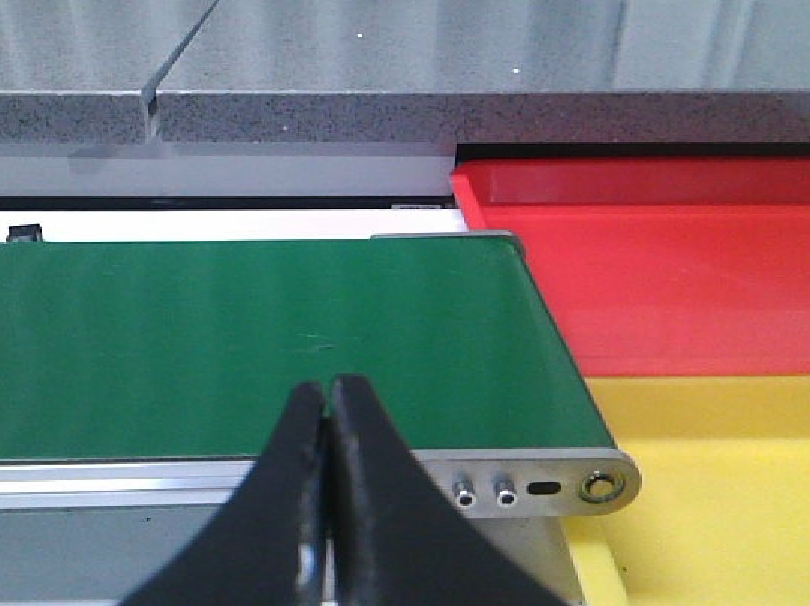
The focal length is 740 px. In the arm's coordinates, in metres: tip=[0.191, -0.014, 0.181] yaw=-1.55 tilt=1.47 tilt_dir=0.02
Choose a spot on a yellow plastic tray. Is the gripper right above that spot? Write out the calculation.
Yellow plastic tray: at (714, 530)
Where the gripper would land: below the picture
Offset right in the picture ≈ 0.154 m
Offset up in the picture ≈ 0.131 m
Picture right, in the arm's axes = (cos(yaw), sin(yaw)) = (cos(-1.55), sin(-1.55)) = (0.021, -1.000)
Picture up, in the arm's axes = (-sin(yaw), cos(yaw)) = (1.000, 0.021)
Move = offset right · picture right + offset up · picture up = 0.154 · (0.021, -1.000) + 0.131 · (1.000, 0.021) = (0.134, -0.151) m
New position = tip + move = (0.191, -0.014) + (0.134, -0.151) = (0.325, -0.165) m
Length of the move = √(0.134² + (-0.151)²) = 0.202 m
Lined up (within 0.02 m)? 0.202 ≥ 0.02, so no
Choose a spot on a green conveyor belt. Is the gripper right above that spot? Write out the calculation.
Green conveyor belt: at (23, 350)
Where the gripper would land: below the picture
Offset right in the picture ≈ -0.128 m
Offset up in the picture ≈ 0.158 m
Picture right, in the arm's axes = (cos(yaw), sin(yaw)) = (cos(-1.55), sin(-1.55)) = (0.021, -1.000)
Picture up, in the arm's axes = (-sin(yaw), cos(yaw)) = (1.000, 0.021)
Move = offset right · picture right + offset up · picture up = -0.128 · (0.021, -1.000) + 0.158 · (1.000, 0.021) = (0.155, 0.131) m
New position = tip + move = (0.191, -0.014) + (0.155, 0.131) = (0.346, 0.117) m
Length of the move = √(0.155² + 0.131²) = 0.203 m
Lined up (within 0.02 m)? 0.203 ≥ 0.02, so no
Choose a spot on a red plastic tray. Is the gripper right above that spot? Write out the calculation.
Red plastic tray: at (668, 264)
Where the gripper would land: below the picture
Offset right in the picture ≈ 0.218 m
Offset up in the picture ≈ 0.341 m
Picture right, in the arm's axes = (cos(yaw), sin(yaw)) = (cos(-1.55), sin(-1.55)) = (0.021, -1.000)
Picture up, in the arm's axes = (-sin(yaw), cos(yaw)) = (1.000, 0.021)
Move = offset right · picture right + offset up · picture up = 0.218 · (0.021, -1.000) + 0.341 · (1.000, 0.021) = (0.346, -0.211) m
New position = tip + move = (0.191, -0.014) + (0.346, -0.211) = (0.537, -0.225) m
Length of the move = √(0.346² + (-0.211)²) = 0.405 m
Lined up (within 0.02 m)? 0.405 ≥ 0.02, so no
